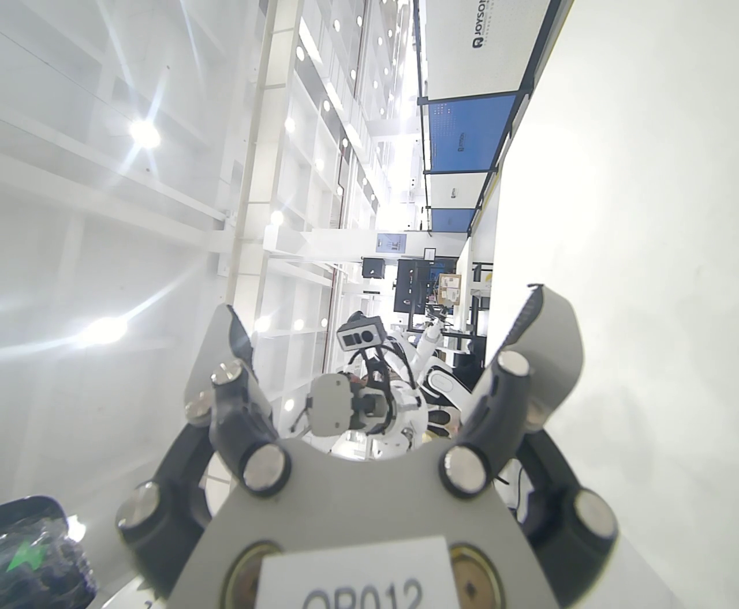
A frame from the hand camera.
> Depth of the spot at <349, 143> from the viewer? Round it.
Roughly 8.5 metres from the viewpoint.
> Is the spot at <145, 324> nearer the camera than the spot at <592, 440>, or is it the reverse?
The nearer one is the spot at <592, 440>.
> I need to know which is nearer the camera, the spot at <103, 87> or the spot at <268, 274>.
The closer one is the spot at <103, 87>.
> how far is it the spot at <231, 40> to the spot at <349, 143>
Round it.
Approximately 3.7 metres.
